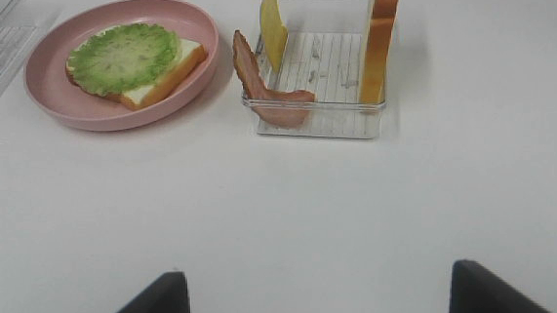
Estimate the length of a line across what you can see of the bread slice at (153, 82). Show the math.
True size ≈ 10.7 cm
Opposite edges: (125, 104), (202, 46)
Size in the image = √((202 - 125)² + (104 - 46)²) = 96 px
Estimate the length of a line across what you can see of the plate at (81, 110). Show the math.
True size ≈ 20.0 cm
Opposite edges: (26, 89), (218, 41)
Size in the image = √((218 - 26)² + (89 - 41)²) = 198 px
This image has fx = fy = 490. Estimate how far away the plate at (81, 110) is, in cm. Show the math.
Depth = focal length · true size / size in the image = 490 · 20.0 / 198 = 49.5 cm
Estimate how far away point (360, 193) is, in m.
0.430
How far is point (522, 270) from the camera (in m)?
0.376
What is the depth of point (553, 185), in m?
0.426
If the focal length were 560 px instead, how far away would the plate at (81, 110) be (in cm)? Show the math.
Depth = focal length · true size / size in the image = 560 · 20.0 / 198 = 56.6 cm
